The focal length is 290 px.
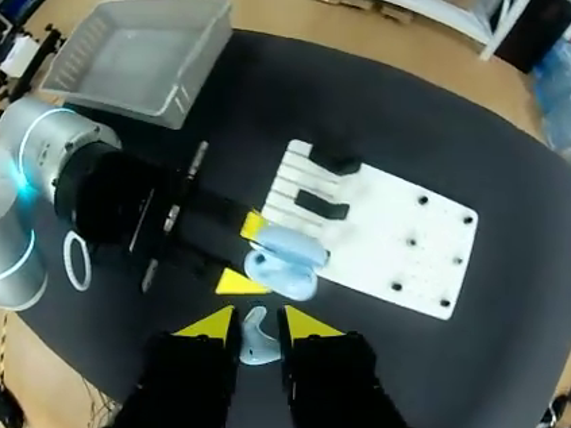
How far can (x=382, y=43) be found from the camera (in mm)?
1264

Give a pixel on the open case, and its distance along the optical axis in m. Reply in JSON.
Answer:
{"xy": [285, 258], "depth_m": 0.186}

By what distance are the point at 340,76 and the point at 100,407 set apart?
172.0 centimetres

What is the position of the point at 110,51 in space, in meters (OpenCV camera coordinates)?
(-0.368, -0.344, 0.448)

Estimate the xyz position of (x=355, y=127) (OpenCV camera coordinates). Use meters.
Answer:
(0.102, -0.123, 0.390)

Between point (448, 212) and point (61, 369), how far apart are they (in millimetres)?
1860

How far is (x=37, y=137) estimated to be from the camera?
0.187 meters

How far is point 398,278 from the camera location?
34.5cm

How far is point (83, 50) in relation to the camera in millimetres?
412

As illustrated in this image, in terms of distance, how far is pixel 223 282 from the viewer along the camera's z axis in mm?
199

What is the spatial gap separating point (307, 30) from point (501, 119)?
126.3cm

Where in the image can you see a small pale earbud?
(254, 336)

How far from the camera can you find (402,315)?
0.343m

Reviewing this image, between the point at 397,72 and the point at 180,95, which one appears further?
the point at 397,72

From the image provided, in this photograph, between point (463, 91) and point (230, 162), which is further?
point (463, 91)

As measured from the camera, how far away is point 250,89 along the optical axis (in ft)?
1.341

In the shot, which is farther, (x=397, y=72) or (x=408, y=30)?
(x=408, y=30)

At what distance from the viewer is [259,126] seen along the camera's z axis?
0.397 metres

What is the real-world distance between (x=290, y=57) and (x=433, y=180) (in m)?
0.294
